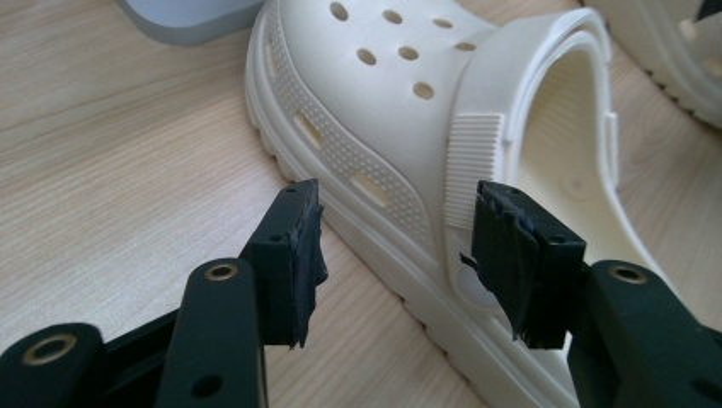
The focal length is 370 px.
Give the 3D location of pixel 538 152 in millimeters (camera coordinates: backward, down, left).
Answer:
(-174, -25, -84)

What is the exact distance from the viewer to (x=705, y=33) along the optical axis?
0.952 ft

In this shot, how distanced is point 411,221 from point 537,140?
7.9 cm

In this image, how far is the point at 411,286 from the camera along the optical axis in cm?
15.7

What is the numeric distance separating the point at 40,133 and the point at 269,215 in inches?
5.45

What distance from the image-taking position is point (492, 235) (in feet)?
0.292

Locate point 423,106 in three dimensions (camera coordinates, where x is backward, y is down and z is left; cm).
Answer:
(-13.0, -3.5, -2.2)

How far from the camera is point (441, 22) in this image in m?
0.151

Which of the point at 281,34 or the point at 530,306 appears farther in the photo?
the point at 281,34

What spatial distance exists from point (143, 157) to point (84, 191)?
27 millimetres

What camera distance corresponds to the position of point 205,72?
0.190 metres

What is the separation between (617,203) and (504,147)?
8.5cm

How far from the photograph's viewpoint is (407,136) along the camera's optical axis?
0.131m

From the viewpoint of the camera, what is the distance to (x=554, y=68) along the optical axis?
14.4 centimetres

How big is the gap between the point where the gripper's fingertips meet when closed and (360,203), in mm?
42

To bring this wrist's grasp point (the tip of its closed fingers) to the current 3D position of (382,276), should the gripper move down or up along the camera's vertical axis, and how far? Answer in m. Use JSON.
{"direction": "down", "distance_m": 0.031}

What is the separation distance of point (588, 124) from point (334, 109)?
0.104 m

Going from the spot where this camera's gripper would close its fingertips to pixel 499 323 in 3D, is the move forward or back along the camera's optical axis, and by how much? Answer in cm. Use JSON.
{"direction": "forward", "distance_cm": 1.9}

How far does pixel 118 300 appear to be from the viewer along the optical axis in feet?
0.462

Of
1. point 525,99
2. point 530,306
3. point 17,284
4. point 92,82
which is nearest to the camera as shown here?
point 530,306

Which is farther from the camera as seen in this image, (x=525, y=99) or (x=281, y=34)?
(x=281, y=34)

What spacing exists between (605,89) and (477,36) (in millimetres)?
54

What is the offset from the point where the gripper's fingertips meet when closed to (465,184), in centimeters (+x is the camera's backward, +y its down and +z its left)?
(-0.6, -0.8, -2.3)

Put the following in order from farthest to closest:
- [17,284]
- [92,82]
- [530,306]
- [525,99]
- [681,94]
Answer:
[681,94], [92,82], [17,284], [525,99], [530,306]

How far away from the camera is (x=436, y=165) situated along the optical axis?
0.127 metres

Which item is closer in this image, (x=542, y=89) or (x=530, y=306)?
(x=530, y=306)

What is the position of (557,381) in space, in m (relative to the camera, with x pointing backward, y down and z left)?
(-0.121, 0.058, -0.065)
